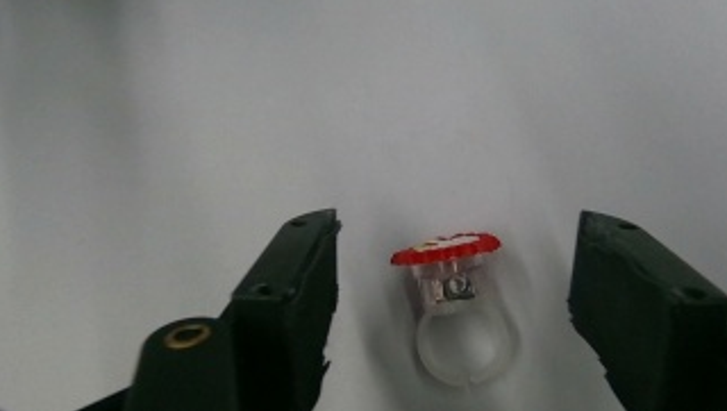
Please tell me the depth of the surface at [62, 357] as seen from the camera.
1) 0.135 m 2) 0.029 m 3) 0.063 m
1
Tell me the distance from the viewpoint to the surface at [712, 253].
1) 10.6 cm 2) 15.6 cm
1
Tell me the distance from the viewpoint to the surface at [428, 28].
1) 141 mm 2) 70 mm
1
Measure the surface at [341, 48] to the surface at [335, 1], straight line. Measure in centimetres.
1.7 cm.
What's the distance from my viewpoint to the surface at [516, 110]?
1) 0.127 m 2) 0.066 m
1
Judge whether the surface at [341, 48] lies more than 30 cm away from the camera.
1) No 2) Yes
1
